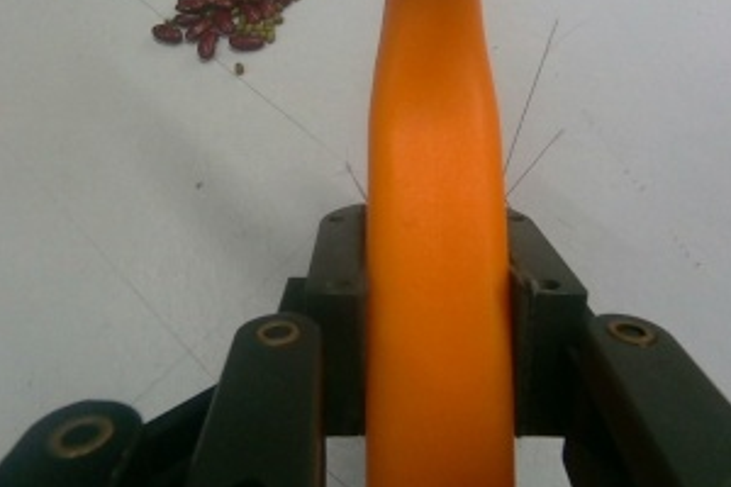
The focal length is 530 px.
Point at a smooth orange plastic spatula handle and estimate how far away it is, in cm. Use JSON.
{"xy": [442, 444], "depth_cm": 7.5}
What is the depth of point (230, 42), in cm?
24.4
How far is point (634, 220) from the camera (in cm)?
20.6
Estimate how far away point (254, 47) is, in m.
0.244
